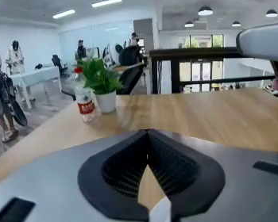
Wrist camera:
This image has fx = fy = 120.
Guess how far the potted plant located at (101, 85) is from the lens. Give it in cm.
49.3 centimetres.

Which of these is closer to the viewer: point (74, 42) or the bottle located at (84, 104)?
The bottle located at (84, 104).

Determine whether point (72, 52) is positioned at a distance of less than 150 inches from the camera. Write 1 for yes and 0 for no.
0

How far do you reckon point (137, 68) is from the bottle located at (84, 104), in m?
0.532 metres.

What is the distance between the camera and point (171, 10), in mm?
4725 millimetres.

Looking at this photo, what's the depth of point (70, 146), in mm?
388 millimetres.

